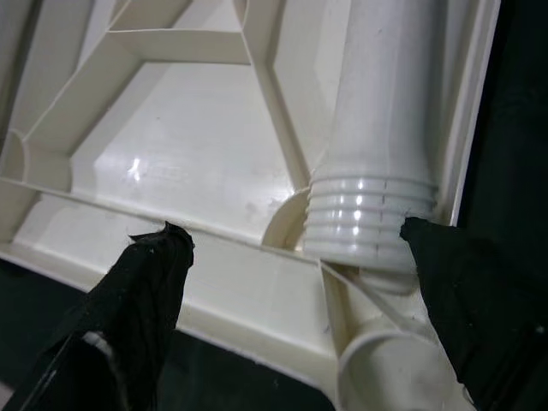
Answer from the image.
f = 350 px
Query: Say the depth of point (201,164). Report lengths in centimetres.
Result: 20.3 centimetres
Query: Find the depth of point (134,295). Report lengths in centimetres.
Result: 6.7 centimetres
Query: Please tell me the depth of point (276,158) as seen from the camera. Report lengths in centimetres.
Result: 18.4 centimetres
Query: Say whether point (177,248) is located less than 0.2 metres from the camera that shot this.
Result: yes
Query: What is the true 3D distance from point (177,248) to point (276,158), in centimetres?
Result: 10.4 centimetres
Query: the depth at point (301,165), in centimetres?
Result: 17.9 centimetres
